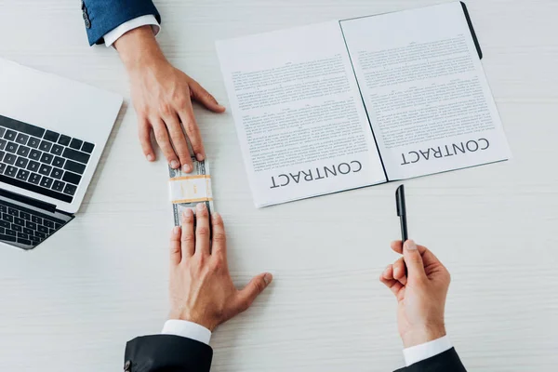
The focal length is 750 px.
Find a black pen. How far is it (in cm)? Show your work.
Location: (402, 212)
Edge pixels: (399, 186), (404, 243)
Apparent span = √((404 - 399)² + (243 - 186)²) = 57 px
Real span ≈ 8.8 cm
Depth = focal length × real span / apparent span = 750 × 8.8 / 57 = 115.8 cm
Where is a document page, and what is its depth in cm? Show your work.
Location: (298, 114)
Edge pixels: (267, 33), (330, 192)
Apparent span = √((330 - 267)² + (192 - 33)²) = 171 px
Real span ≈ 29.5 cm
Depth = focal length × real span / apparent span = 750 × 29.5 / 171 = 129.4 cm
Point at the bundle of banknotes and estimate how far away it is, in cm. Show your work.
Location: (190, 189)
Edge pixels: (175, 225), (205, 159)
Apparent span = √((205 - 175)² + (225 - 159)²) = 72 px
Real span ≈ 12.0 cm
Depth = focal length × real span / apparent span = 750 × 12.0 / 72 = 125.0 cm
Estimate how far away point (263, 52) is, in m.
1.327
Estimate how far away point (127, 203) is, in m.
1.227
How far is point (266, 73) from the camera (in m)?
1.312
